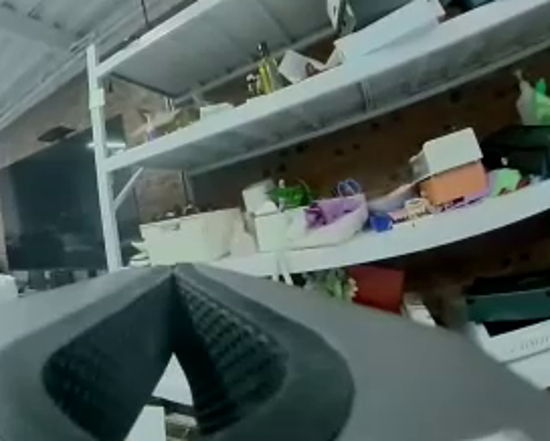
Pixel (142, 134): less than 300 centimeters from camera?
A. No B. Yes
B

